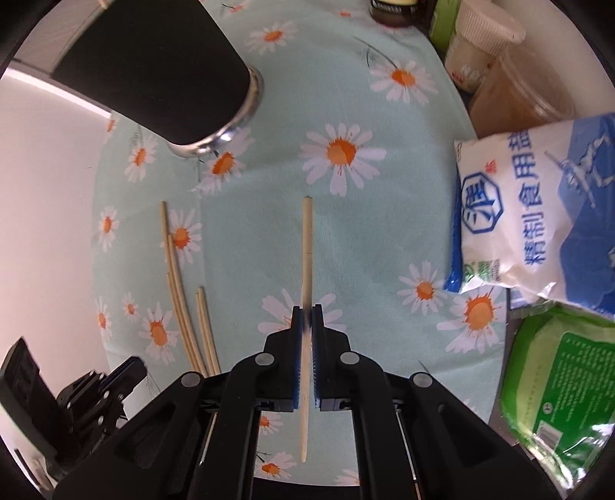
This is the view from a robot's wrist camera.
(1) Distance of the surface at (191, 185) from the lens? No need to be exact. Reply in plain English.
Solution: I'd say 19 cm.
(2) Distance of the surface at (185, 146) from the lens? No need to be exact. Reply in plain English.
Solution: I'd say 19 cm.
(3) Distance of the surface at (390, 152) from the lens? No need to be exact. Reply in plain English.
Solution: I'd say 15 cm.
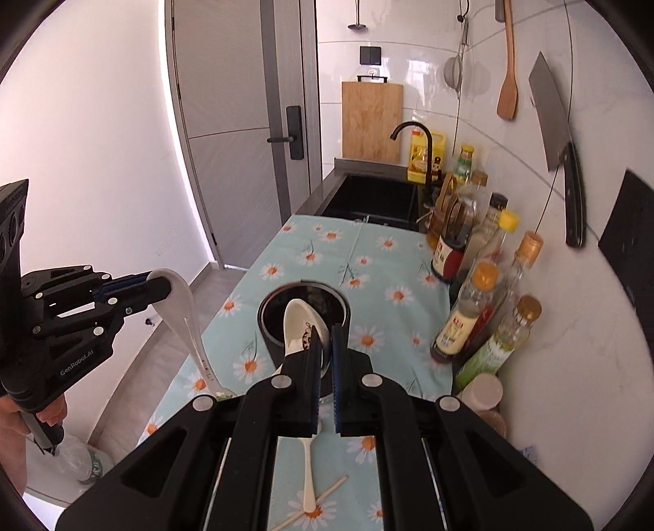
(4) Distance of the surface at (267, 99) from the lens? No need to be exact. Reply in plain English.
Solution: I'd say 99 cm.
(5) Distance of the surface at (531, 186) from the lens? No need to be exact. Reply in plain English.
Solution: I'd say 28 cm.
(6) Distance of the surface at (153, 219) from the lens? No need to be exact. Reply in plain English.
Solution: I'd say 129 cm.
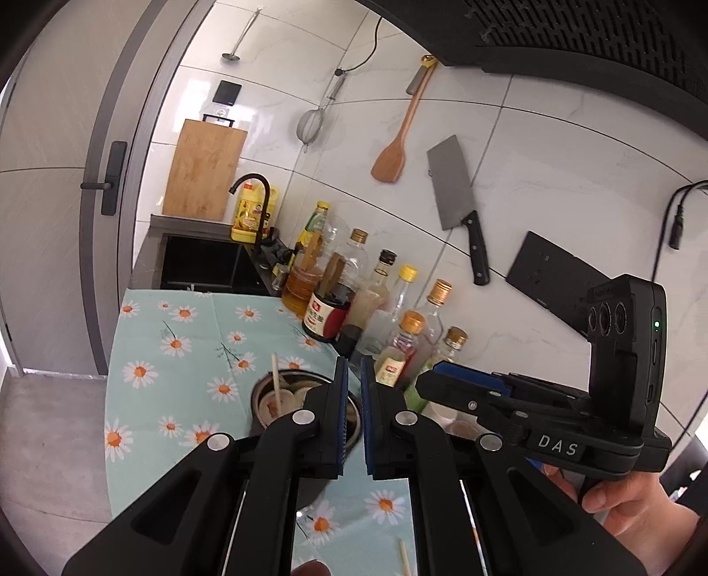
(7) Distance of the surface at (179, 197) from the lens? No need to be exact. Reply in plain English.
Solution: I'd say 80 cm.
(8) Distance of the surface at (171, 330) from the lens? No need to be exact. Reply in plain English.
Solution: I'd say 44 cm.
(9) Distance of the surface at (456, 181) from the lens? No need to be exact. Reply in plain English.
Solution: I'd say 44 cm.
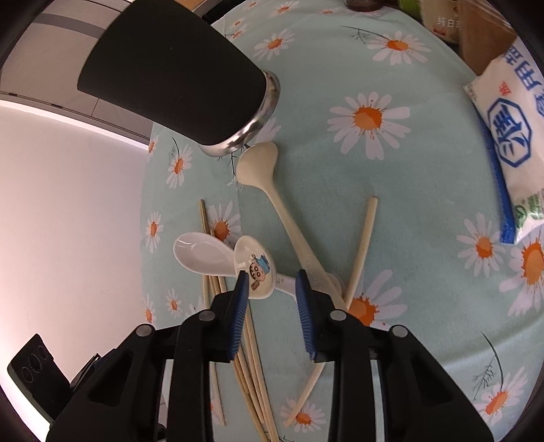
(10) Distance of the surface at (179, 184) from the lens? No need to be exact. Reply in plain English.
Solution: I'd say 24 cm.
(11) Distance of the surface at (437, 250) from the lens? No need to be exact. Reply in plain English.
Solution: I'd say 9 cm.
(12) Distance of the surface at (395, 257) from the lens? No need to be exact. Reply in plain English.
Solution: I'd say 10 cm.
